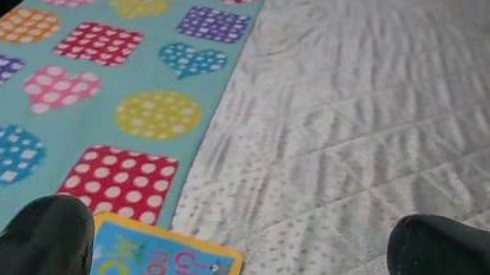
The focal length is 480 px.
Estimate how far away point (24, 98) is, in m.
0.751
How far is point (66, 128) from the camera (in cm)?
70.7
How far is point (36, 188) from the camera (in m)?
0.613
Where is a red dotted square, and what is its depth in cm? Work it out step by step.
Position in the image: (116, 179)
Edge pixels: (70, 172), (166, 192)
Size in the image = sqrt((166 - 70)^2 + (192 - 172)^2) = 98 px
Physical size: about 13.1 cm
Distance from the camera = focal length * physical size / size in the image = 480 * 13.1 / 98 = 64.2 cm
